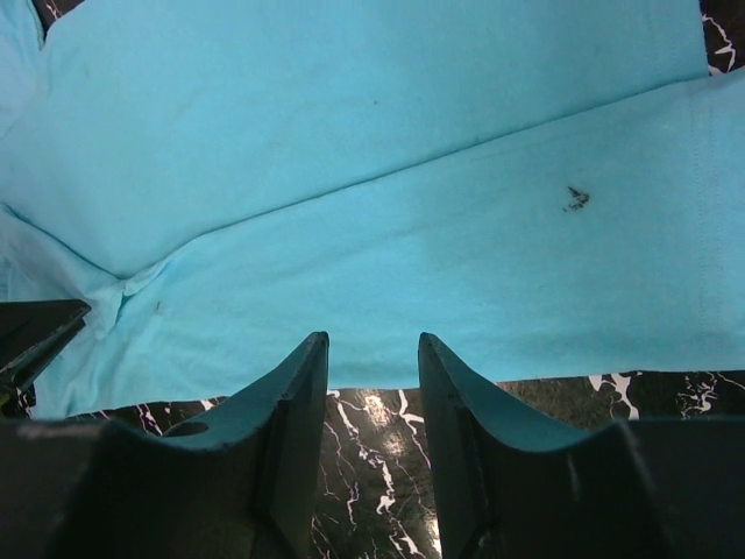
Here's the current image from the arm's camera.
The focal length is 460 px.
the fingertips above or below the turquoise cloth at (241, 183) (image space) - below
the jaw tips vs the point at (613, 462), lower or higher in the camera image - higher
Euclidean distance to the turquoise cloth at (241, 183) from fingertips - 8 inches
